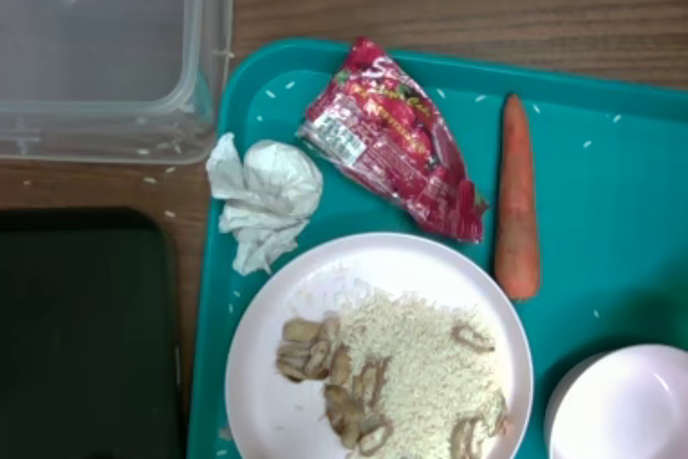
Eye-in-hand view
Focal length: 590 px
**Which of the image's two halves, left or right, should you print if you want the orange carrot out of the print?**
left

**A pointer held at the crinkled red snack wrapper should indicate the white tissue. Which way in the image does it aim horizontally, right or left?**
left

**Which of the white tissue or the crinkled red snack wrapper would come nearer the other if slid rightward in the camera's view?**
the white tissue

**Reading the photo row by row from the bottom, which of the crinkled red snack wrapper or the orange carrot would you reach first?**
the orange carrot

**In a NumPy image array indexed as img[row, col] with row 0 at the top, is the row index of the orange carrot larger than that of the crinkled red snack wrapper?**
yes

**Was the camera aimed too far right to have the orange carrot centred?**
no

